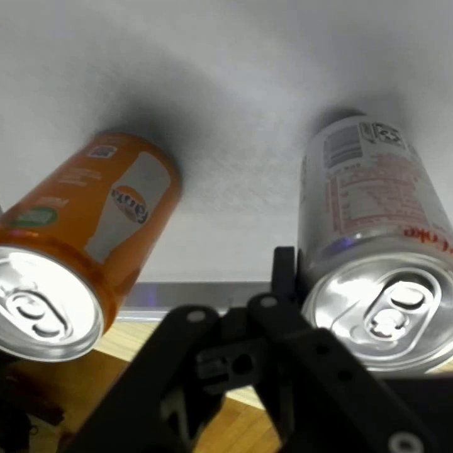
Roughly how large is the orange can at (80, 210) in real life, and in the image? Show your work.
True size ≈ 11.1 cm
Edge pixels: (3, 350), (124, 133)
Size in pixels = sqrt((124 - 3)^2 + (350 - 133)^2) = 248 px
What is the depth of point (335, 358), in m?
0.094
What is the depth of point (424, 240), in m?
0.135
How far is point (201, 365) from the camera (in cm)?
10.9
